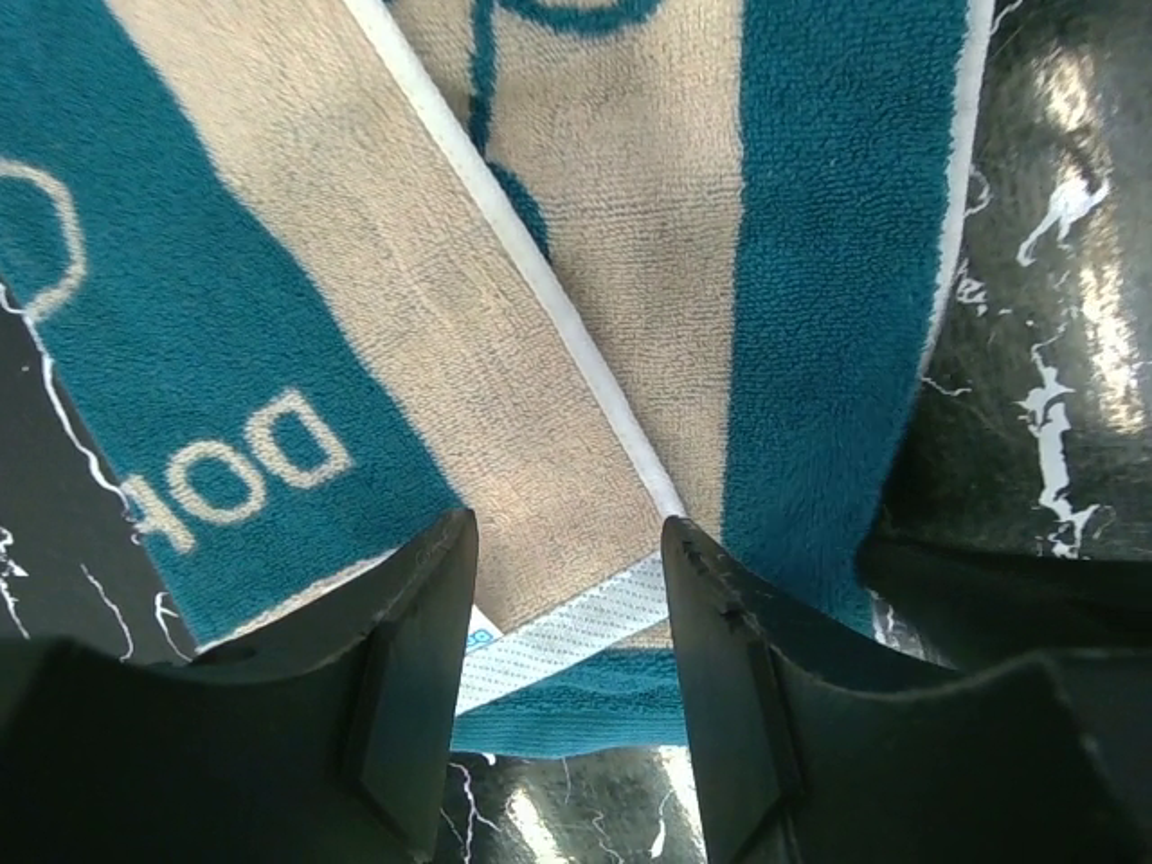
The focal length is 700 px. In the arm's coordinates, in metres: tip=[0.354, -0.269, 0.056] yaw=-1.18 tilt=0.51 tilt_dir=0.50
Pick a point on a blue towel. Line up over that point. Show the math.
Blue towel: pixel (578, 270)
Going straight down, the gripper lands at: (579, 469)
Offset right in the image ≈ -0.001 m
Offset up in the image ≈ 0.050 m
Image right, in the arm's axes = (cos(yaw), sin(yaw)) = (cos(-1.18), sin(-1.18)) = (0.381, -0.925)
Image up, in the arm's axes = (-sin(yaw), cos(yaw)) = (0.925, 0.381)
Move = offset right × image right + offset up × image up = -0.001 × (0.381, -0.925) + 0.050 × (0.925, 0.381) = (0.046, 0.020) m
Goal = tip + move = (0.354, -0.269) + (0.046, 0.020) = (0.400, -0.249) m
Distance to move = √(0.046² + 0.020²) = 0.050 m
Lined up before the move (within 0.02 m)? 0.050 ≥ 0.02, so no
